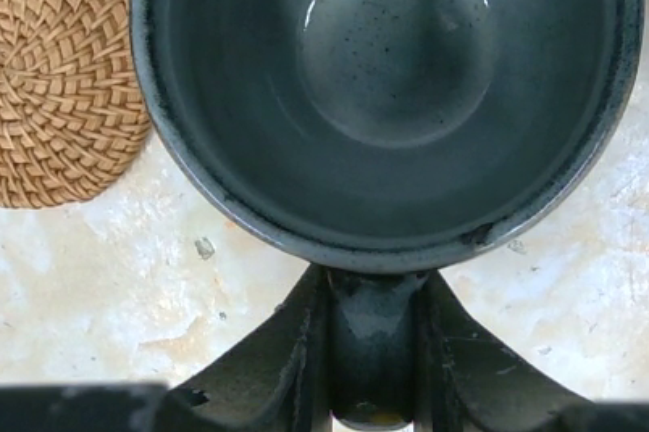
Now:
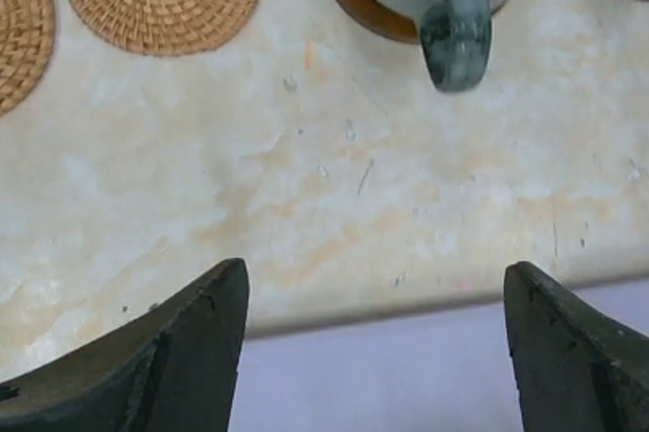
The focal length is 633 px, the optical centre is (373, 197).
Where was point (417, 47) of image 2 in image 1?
hidden
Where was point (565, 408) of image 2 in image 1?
on the gripper
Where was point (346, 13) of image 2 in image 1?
hidden
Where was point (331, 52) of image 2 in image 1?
hidden
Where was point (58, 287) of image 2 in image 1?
out of view
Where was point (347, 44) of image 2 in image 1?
hidden
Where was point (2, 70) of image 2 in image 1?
out of view
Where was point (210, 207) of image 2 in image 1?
hidden
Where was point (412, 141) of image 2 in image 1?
hidden
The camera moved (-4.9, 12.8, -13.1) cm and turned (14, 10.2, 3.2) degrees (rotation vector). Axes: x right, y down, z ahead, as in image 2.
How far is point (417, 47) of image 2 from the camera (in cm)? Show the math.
Match in image 1: hidden, so can't triangulate
Depth by eye ≈ 32.6 cm
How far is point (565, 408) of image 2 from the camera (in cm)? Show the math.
Match in image 1: it moves with the camera, so can't triangulate
Depth by eye ≈ 10.0 cm
